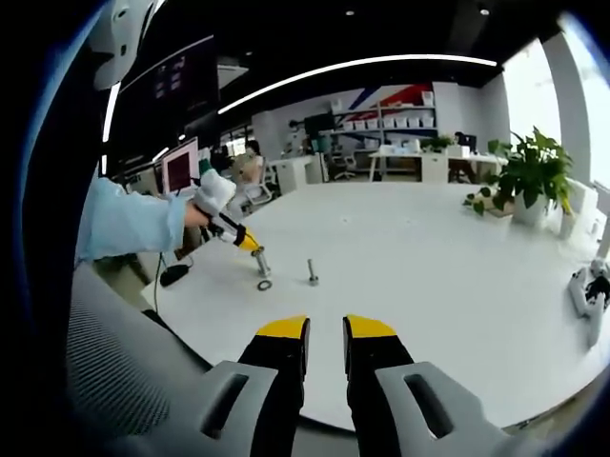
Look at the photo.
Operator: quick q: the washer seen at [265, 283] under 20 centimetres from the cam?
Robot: no
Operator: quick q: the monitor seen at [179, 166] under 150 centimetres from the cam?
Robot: yes
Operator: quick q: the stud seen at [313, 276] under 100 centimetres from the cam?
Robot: yes
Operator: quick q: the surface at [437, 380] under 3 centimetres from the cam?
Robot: no
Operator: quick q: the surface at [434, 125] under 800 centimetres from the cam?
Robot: yes
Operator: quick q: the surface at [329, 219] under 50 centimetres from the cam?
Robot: no
